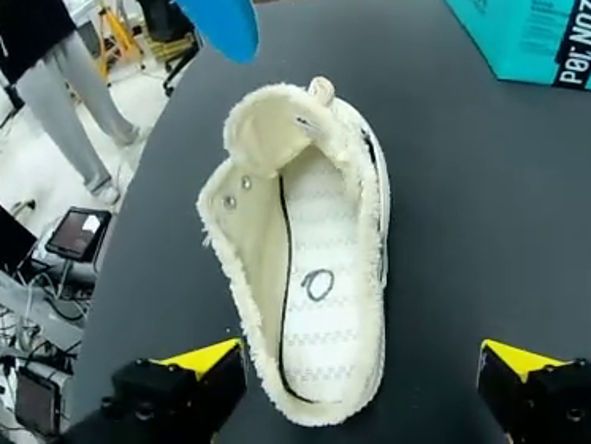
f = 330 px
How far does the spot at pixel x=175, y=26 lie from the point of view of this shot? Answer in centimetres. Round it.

164

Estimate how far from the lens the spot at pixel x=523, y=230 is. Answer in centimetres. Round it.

23

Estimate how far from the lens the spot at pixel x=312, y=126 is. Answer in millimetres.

169

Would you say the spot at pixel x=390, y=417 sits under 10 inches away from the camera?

Yep.

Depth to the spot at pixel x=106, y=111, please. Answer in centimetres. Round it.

153

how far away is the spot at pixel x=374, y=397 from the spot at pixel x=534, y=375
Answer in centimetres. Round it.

16

